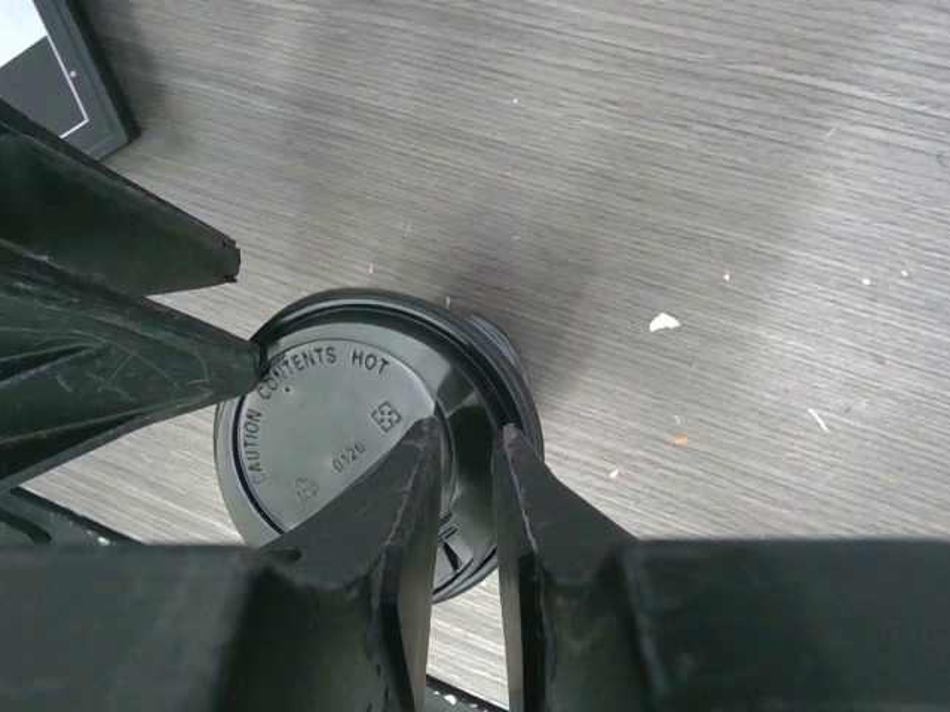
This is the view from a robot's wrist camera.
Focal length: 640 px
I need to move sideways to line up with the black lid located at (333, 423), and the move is 0.033 m to the left.
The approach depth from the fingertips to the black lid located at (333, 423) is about 0.010 m.
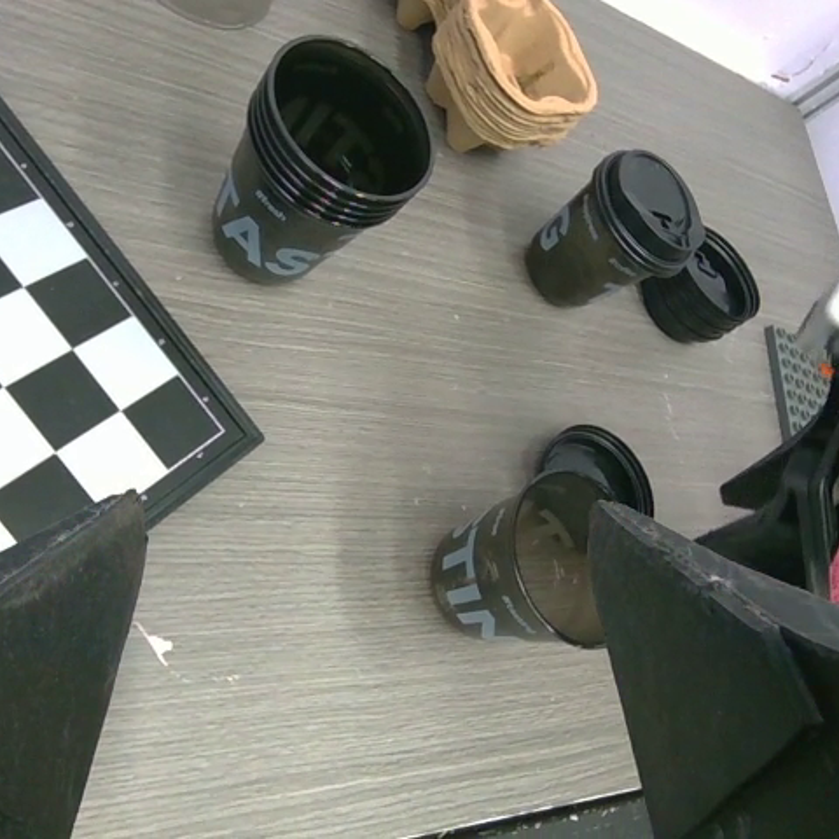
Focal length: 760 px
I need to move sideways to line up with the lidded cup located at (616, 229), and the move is 0.153 m to the right.
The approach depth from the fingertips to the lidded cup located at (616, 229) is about 0.316 m.
